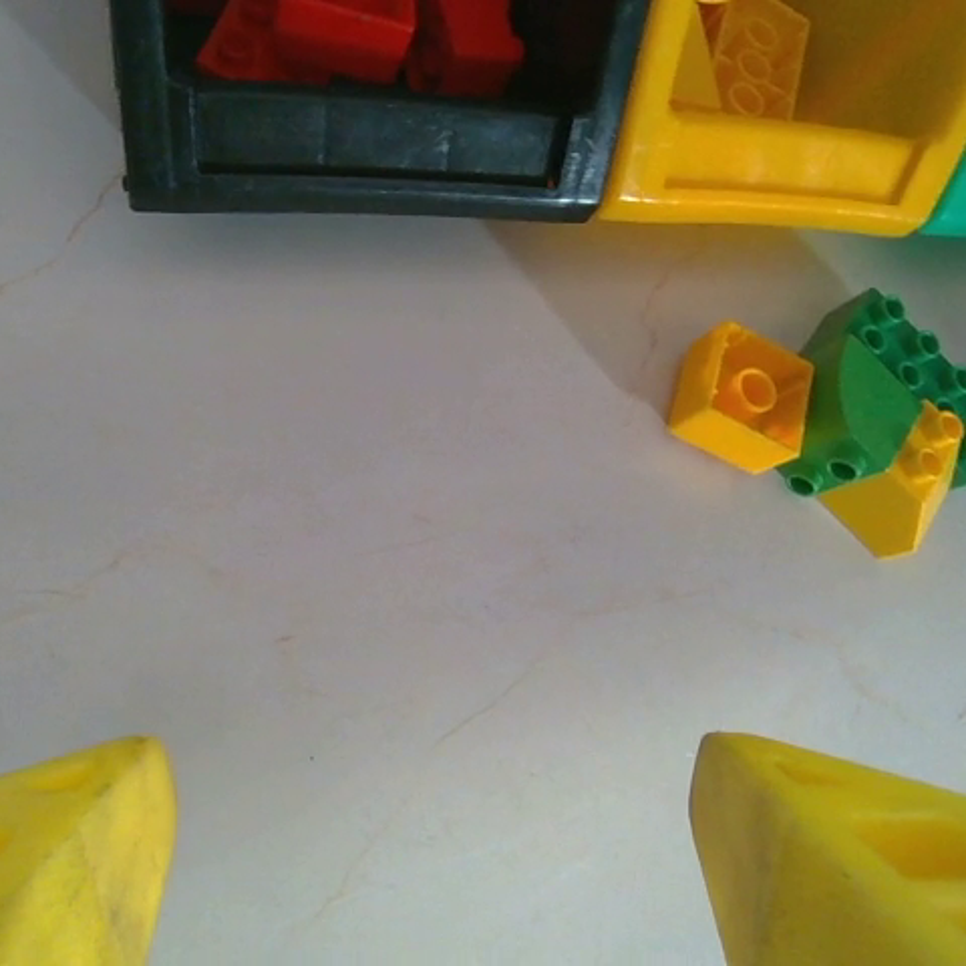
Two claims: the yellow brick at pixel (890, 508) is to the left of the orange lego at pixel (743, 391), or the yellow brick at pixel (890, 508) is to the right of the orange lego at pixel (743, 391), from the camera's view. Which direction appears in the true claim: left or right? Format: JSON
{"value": "right"}

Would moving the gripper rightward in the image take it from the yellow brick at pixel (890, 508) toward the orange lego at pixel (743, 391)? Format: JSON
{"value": "no"}

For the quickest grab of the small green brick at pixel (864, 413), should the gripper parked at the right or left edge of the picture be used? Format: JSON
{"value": "right"}

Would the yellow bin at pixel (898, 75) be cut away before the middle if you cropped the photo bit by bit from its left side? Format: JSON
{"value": "no"}

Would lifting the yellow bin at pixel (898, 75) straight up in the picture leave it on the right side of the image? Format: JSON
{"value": "yes"}

